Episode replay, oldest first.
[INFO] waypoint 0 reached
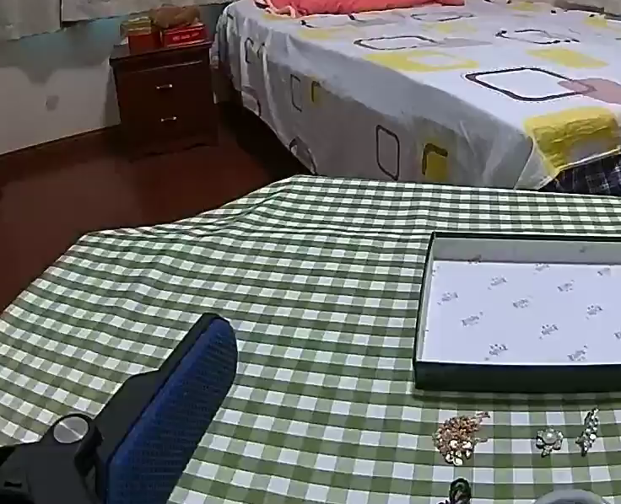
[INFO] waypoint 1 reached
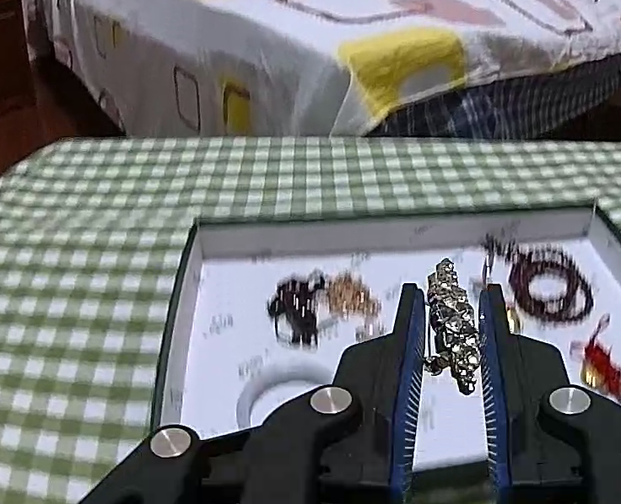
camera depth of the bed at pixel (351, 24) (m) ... 0.687
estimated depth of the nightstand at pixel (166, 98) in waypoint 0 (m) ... 2.198
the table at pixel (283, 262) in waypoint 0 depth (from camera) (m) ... 0.612
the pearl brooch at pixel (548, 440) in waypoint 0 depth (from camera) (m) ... 0.351
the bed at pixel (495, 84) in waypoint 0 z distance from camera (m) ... 0.944
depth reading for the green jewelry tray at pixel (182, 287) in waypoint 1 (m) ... 0.348
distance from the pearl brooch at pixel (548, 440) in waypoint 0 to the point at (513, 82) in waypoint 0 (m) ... 0.814
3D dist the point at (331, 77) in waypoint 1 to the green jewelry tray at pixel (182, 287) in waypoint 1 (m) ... 0.356
